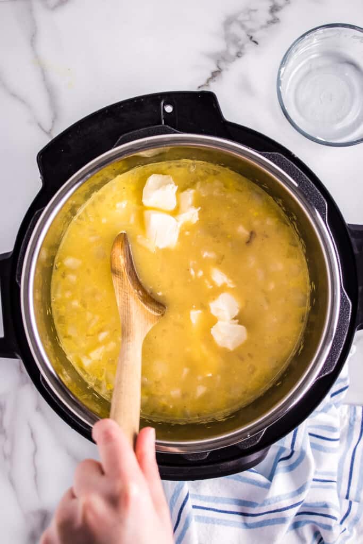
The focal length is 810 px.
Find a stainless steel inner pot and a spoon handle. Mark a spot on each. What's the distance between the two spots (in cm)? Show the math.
Stainless steel inner pot: pixel (291, 207), depth ≈ 62.6 cm
Spoon handle: pixel (128, 385), depth ≈ 53.5 cm
Difference across the image ≈ 17.3 cm
Depth difference = 62.6 - 53.5 = 9.1 cm
Distance = sqrt(difference across the image^2 + depth difference^2) = sqrt(17.3^2 + 9.1^2) = 19.5 cm
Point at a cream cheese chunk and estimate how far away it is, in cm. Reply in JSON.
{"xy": [161, 229], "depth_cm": 63.5}
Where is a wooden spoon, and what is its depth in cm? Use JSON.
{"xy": [131, 335], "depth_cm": 59.7}
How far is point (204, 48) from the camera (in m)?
0.696
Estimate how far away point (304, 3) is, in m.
0.695
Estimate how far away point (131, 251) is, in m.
0.646
